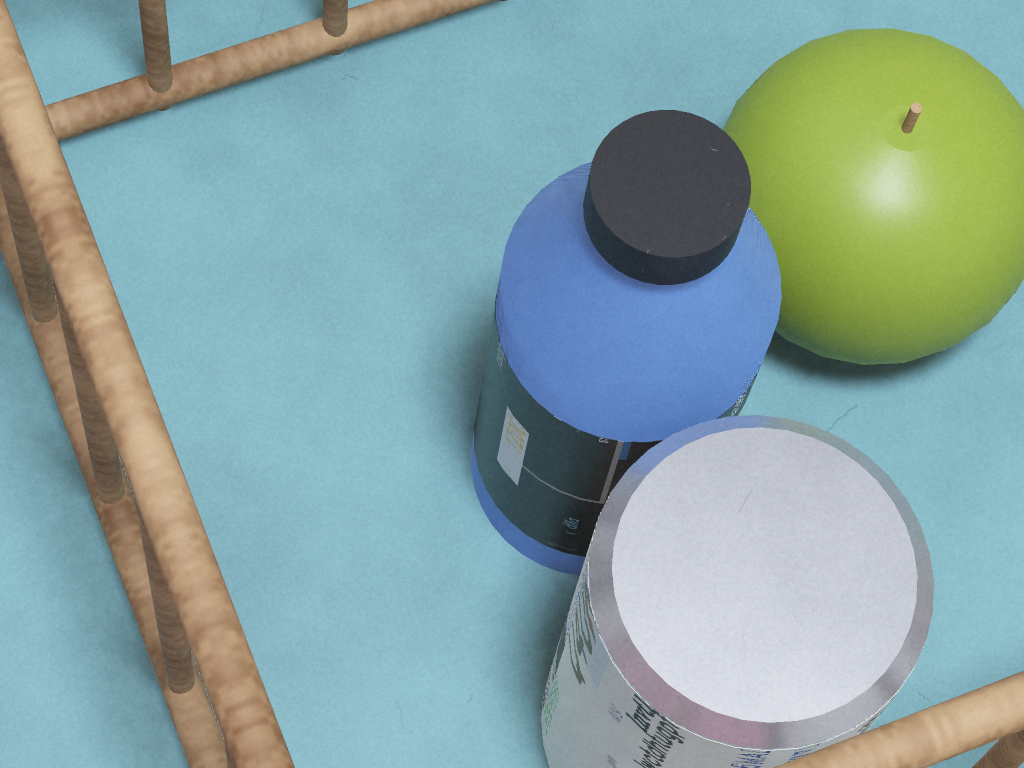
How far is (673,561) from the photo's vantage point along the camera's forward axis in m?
0.529

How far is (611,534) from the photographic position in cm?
53.1

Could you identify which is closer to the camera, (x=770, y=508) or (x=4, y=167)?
(x=770, y=508)

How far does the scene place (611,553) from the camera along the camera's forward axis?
529 millimetres

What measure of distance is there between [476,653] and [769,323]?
12.9cm

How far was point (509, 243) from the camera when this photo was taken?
562 millimetres

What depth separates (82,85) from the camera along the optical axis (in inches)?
27.17

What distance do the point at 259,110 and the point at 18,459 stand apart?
0.349 feet

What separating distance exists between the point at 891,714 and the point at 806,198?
12.2cm

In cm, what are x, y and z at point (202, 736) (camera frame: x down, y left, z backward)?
(7.8, 6.9, -62.4)

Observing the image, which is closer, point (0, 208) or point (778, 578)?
point (778, 578)

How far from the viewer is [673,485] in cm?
53.4

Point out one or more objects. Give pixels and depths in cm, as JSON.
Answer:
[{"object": "can", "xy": [739, 604], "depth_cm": 52.7}]

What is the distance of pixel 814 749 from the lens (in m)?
0.528

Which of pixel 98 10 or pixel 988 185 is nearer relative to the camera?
pixel 988 185

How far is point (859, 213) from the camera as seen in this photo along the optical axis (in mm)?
618

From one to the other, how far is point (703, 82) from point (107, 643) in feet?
0.668

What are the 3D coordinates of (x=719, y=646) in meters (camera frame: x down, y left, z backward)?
(0.049, -0.039, -0.523)
